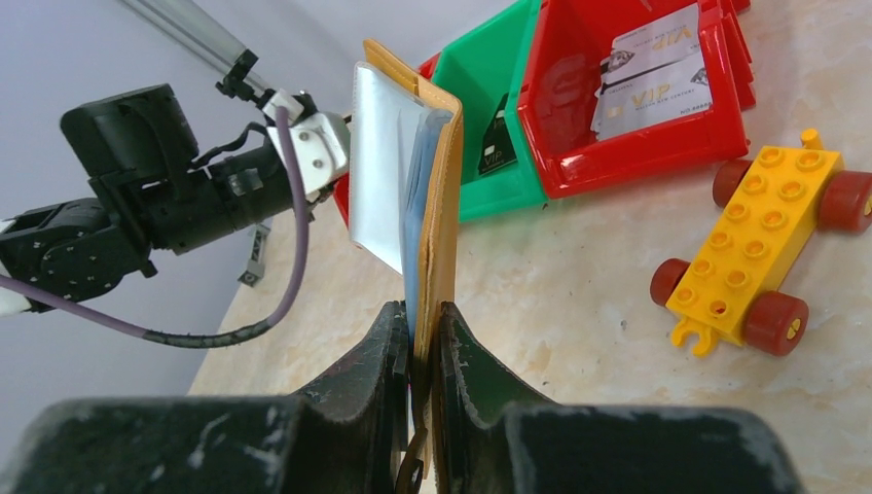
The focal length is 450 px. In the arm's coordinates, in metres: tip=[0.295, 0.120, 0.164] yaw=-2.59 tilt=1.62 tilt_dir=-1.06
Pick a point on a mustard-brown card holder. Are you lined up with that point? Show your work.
Mustard-brown card holder: pixel (444, 206)
Spot straight below the gripper: (626, 437)
Offset right in the image ≈ 0.032 m (measured in the arm's xy plane; from this camera angle, the point appears left of the landing spot)
Offset up in the image ≈ 0.006 m
Image right, in the arm's axes = (cos(yaw), sin(yaw)) = (cos(-2.59), sin(-2.59)) = (-0.852, -0.524)
Image up, in the arm's axes = (-sin(yaw), cos(yaw)) = (0.524, -0.852)
Move = offset right × image right + offset up × image up = 0.032 × (-0.852, -0.524) + 0.006 × (0.524, -0.852) = (-0.024, -0.022) m
Goal = tip + move = (0.295, 0.120) + (-0.024, -0.022) = (0.271, 0.098) m
Distance to move = √((-0.024)² + (-0.022)²) = 0.033 m
Lined up (within 0.02 m)? 0.033 ≥ 0.02, so no
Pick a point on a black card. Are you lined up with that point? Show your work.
Black card: pixel (498, 149)
Spot straight below the gripper: (626, 437)
Offset right in the image ≈ -0.032 m
Offset up in the image ≈ 0.269 m
Image right, in the arm's axes = (cos(yaw), sin(yaw)) = (cos(-2.59), sin(-2.59)) = (-0.852, -0.524)
Image up, in the arm's axes = (-sin(yaw), cos(yaw)) = (0.524, -0.852)
Move = offset right × image right + offset up × image up = -0.032 × (-0.852, -0.524) + 0.269 × (0.524, -0.852) = (0.168, -0.212) m
Goal = tip + move = (0.295, 0.120) + (0.168, -0.212) = (0.463, -0.092) m
Distance to move = √(0.168² + (-0.212)²) = 0.270 m
Lined up (within 0.02 m)? 0.270 ≥ 0.02, so no
